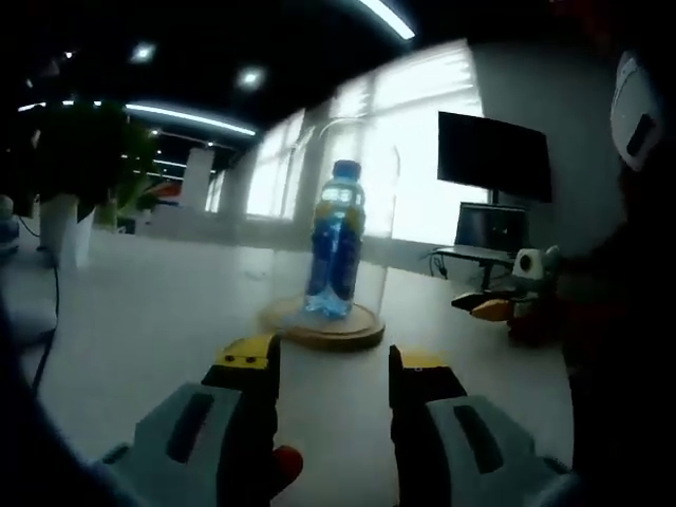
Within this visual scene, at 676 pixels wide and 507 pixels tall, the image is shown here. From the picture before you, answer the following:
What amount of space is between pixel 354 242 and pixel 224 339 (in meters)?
0.200

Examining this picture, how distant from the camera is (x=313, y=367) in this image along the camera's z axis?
0.655 feet

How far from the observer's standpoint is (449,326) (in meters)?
0.354

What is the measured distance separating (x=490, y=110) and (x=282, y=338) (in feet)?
5.551

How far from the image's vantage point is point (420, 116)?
148.9 cm

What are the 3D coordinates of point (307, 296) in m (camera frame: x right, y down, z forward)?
(-0.049, 0.064, 0.292)

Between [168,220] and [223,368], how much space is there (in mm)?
1175

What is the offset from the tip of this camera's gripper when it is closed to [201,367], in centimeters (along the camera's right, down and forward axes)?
(-12.8, 5.7, 2.7)

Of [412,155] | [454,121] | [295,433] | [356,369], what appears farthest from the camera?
[412,155]

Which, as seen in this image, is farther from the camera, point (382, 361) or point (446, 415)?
point (382, 361)

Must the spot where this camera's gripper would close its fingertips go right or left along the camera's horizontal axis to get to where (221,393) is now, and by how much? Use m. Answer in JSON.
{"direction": "left", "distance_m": 0.040}

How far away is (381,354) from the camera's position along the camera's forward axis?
245 mm

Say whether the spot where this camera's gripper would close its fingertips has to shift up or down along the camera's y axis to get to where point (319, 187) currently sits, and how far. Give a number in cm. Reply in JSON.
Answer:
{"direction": "up", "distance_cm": 12.9}

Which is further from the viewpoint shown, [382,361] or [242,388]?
[382,361]

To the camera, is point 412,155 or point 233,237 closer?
point 233,237

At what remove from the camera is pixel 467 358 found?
0.228 metres

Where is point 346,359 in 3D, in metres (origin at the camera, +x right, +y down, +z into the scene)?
(0.002, 0.122, 0.224)

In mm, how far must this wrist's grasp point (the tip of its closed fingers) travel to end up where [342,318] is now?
172

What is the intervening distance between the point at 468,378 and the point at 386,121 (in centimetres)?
202.4

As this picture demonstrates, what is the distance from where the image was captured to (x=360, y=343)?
0.811 ft

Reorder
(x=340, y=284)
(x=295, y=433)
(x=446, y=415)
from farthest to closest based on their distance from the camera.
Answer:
1. (x=340, y=284)
2. (x=295, y=433)
3. (x=446, y=415)

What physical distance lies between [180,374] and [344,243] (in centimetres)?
23.4

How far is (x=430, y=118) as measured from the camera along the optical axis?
1427 millimetres

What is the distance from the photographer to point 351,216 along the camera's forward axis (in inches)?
10.85

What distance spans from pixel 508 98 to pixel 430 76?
0.745 m

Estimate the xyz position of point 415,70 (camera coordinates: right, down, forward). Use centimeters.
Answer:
(64.8, -163.3, 149.5)

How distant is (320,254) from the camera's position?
0.920 feet
